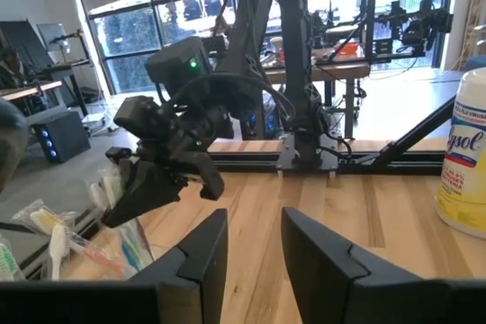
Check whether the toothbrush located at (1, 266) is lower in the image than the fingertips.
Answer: yes
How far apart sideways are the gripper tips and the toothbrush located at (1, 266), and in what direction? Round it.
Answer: 21 centimeters to the left
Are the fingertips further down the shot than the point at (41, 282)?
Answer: no
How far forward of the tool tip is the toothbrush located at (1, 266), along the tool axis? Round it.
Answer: around 11 centimeters
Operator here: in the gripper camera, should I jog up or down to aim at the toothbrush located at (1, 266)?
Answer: down
